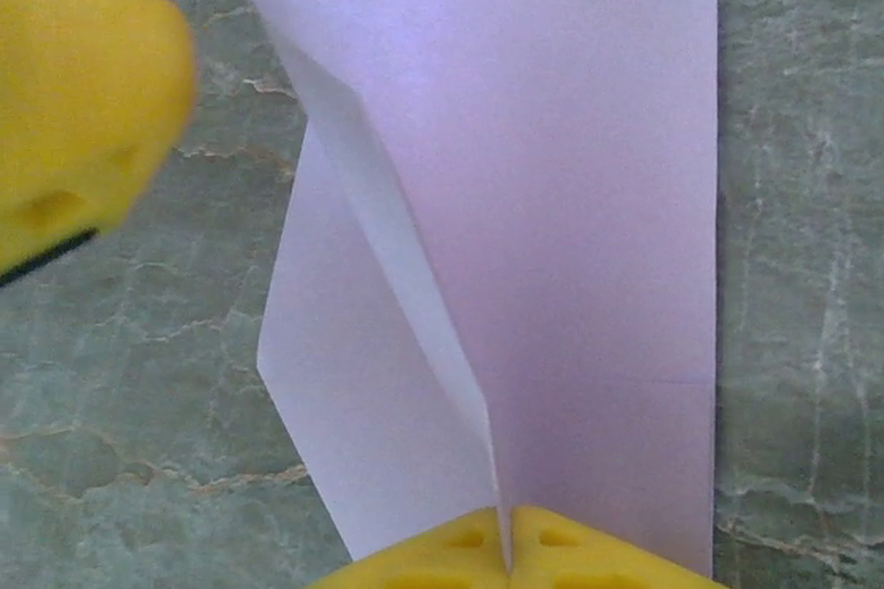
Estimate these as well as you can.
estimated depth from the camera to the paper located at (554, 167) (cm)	11.1
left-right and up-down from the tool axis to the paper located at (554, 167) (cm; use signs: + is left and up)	[-0.7, 4.6]
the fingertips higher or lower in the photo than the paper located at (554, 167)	lower
